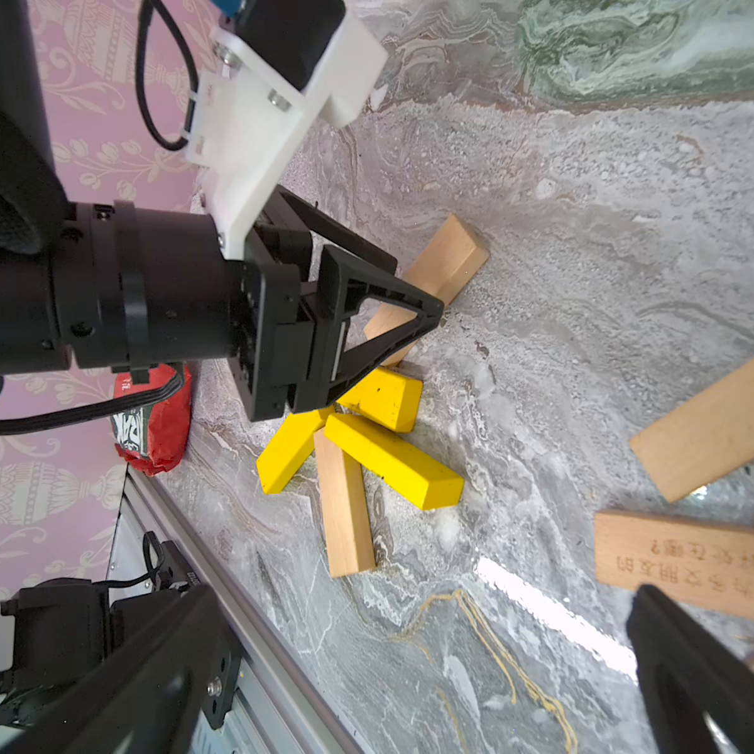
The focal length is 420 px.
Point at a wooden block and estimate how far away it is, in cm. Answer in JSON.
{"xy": [729, 573], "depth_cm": 13.6}
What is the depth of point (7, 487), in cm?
54.9
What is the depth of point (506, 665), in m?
0.20
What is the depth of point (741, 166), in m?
0.16
